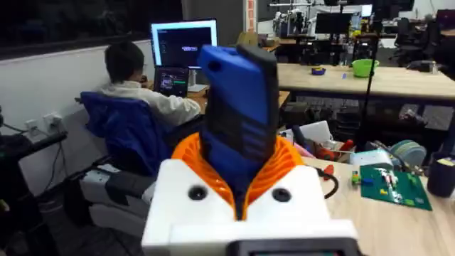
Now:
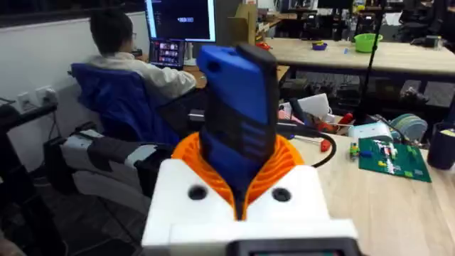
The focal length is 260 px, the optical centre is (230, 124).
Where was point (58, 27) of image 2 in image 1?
[68, 56]
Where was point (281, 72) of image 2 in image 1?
[282, 98]
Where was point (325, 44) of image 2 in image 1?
[324, 69]
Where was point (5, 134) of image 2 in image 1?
[17, 163]
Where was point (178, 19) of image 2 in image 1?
[183, 48]
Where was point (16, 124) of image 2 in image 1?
[27, 153]
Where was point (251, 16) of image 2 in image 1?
[252, 42]
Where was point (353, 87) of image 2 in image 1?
[353, 109]
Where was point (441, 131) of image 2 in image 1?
[438, 161]
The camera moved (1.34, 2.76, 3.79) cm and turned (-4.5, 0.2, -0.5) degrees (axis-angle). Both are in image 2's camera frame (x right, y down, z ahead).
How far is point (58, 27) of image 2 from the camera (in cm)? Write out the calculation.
Match in image 1: (68, 56)
Lens distortion: small
With the camera's turn undone = (68, 56) rotated by (4.5, -0.2, 0.5) degrees = (63, 32)
Parallax in x = 63 - 58 = 5 px, too small to triangulate
Estimated depth ≈ 207.1 cm
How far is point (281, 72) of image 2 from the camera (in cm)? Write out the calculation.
Match in image 1: (282, 98)
Lens distortion: small
With the camera's turn undone = (282, 98) rotated by (4.5, -0.2, 0.5) degrees = (282, 78)
Parallax in y = 78 - 72 = 6 px, too small to triangulate
Estimated depth ≈ 175.7 cm
